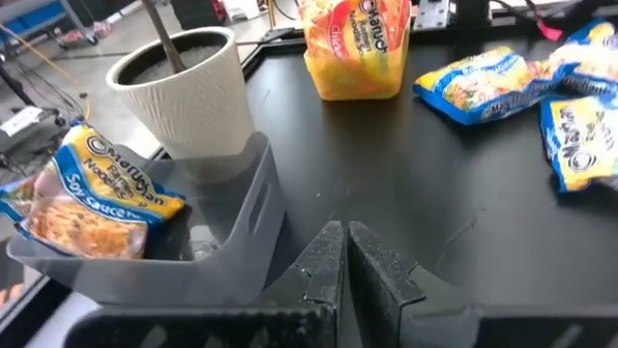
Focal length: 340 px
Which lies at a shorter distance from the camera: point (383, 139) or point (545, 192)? Point (545, 192).
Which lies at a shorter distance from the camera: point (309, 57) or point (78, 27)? Point (309, 57).
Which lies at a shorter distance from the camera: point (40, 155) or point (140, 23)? Point (40, 155).
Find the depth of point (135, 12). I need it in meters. 5.25 m.
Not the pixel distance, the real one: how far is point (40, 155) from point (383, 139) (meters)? 2.92 m.
